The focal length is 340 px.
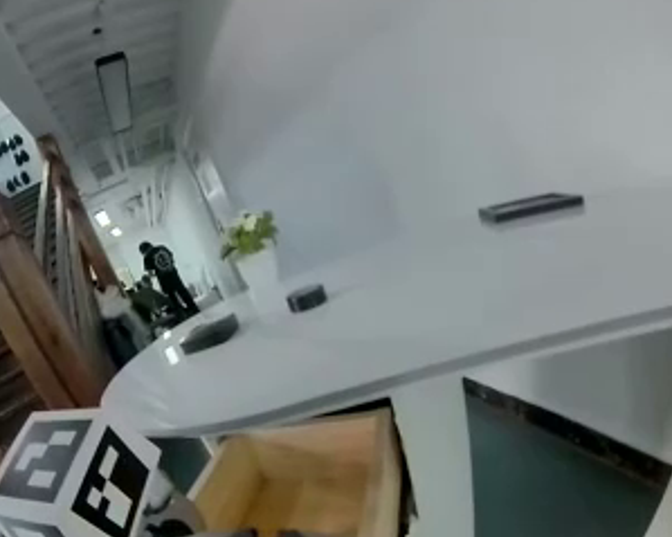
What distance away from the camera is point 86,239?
2324mm

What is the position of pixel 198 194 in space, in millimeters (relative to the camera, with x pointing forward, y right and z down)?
(3806, -1549, -916)

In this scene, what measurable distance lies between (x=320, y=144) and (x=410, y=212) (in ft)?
1.906

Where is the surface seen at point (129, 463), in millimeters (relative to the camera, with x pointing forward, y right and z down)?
(151, -120, 110)

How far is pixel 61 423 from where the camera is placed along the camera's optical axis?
0.469ft

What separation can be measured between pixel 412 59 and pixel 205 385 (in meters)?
1.111

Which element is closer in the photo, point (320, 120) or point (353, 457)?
point (353, 457)

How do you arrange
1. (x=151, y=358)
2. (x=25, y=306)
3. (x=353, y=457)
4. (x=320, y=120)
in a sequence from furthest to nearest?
1. (x=320, y=120)
2. (x=25, y=306)
3. (x=151, y=358)
4. (x=353, y=457)

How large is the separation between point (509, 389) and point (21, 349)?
1.648 metres

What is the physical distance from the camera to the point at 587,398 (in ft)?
3.011

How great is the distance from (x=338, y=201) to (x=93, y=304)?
162.4cm

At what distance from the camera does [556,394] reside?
102.2 cm

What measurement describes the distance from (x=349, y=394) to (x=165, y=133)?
4.411 metres

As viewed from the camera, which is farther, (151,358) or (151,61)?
(151,61)

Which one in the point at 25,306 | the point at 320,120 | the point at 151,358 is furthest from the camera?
the point at 320,120

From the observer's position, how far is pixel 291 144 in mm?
1799

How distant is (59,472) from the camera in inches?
4.47

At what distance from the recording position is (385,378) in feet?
0.650

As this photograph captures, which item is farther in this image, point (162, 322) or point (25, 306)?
point (162, 322)

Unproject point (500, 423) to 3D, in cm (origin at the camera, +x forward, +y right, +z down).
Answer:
(117.6, 65.4, 55.7)

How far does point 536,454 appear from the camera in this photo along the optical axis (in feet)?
3.205

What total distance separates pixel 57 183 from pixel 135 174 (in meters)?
2.096

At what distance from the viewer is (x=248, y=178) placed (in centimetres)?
246.0
